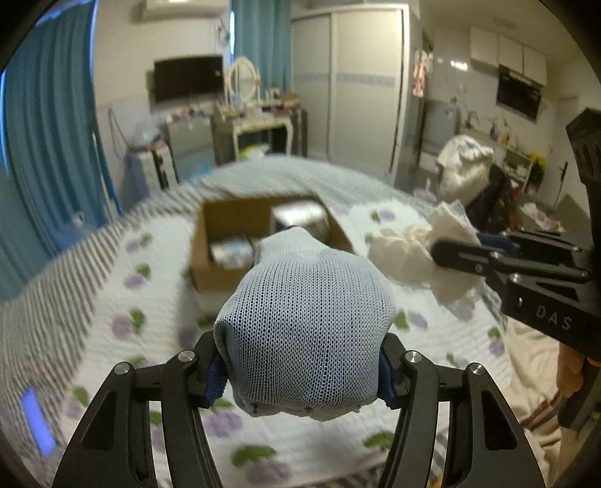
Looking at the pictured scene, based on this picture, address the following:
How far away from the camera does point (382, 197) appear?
2.059 ft

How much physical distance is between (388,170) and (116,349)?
2571 mm

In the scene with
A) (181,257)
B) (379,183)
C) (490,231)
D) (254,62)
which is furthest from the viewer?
(254,62)

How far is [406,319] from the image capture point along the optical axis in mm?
335

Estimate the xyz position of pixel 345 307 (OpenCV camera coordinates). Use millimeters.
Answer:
(17, 20, 81)

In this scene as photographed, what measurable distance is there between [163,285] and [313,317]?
380mm

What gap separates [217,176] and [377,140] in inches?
80.10

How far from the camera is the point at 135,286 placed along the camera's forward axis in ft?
1.154

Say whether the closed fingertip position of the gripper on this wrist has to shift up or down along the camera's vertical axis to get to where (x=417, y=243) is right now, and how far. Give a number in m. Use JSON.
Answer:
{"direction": "up", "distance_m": 0.041}

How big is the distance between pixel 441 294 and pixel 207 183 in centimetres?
70.7

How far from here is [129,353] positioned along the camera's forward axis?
26.7 centimetres

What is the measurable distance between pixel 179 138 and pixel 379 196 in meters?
1.671

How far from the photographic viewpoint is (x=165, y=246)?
429mm

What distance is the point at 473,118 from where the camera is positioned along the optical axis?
7.441ft

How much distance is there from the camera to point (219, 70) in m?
1.691

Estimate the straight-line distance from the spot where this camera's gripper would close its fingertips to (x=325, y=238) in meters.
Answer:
0.252

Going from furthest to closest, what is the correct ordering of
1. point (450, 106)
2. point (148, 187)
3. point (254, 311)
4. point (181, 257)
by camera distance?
point (450, 106), point (148, 187), point (181, 257), point (254, 311)

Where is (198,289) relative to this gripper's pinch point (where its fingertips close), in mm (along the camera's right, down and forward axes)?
(-123, 12, 138)

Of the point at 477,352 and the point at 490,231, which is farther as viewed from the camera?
the point at 490,231

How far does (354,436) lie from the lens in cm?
18.7

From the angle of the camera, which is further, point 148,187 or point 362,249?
point 148,187

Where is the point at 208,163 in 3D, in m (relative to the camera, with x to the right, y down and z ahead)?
(-0.802, -0.798, 1.855)

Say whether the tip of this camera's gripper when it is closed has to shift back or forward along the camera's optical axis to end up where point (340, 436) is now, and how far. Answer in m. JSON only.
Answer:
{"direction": "forward", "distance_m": 0.060}

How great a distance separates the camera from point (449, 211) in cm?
13.2

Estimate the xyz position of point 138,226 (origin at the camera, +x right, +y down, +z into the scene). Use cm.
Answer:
(-39.2, -6.5, 46.9)

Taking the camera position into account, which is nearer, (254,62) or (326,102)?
(254,62)

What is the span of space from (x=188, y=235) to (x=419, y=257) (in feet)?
1.495
